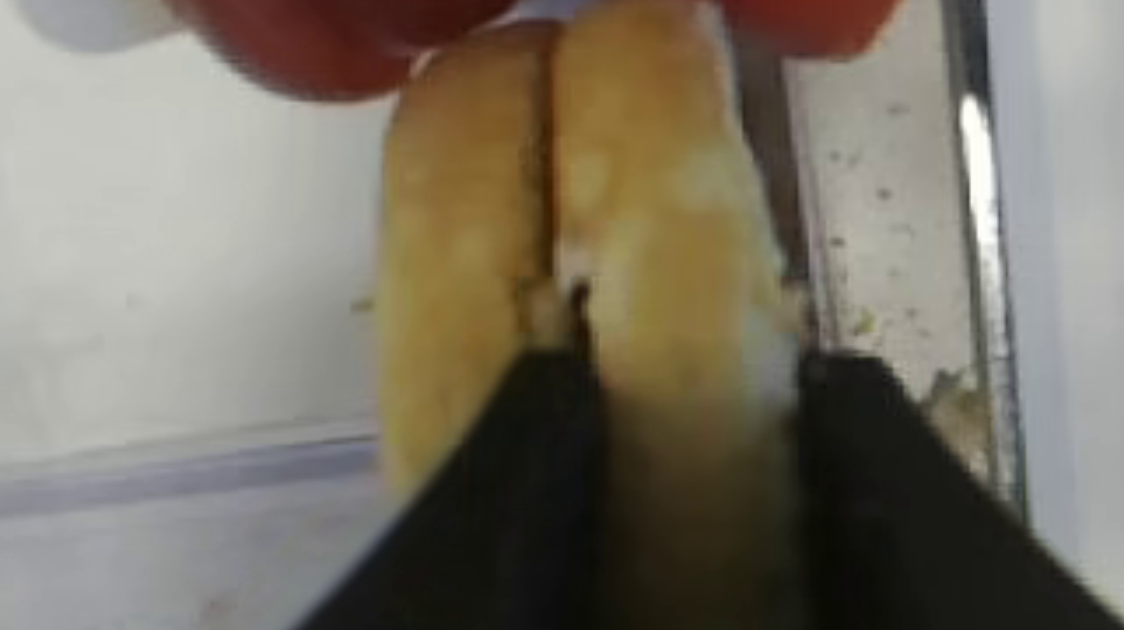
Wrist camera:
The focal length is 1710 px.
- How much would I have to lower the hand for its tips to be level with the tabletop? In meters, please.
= 0.081
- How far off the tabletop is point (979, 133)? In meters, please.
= 0.000
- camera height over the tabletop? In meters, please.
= 0.188
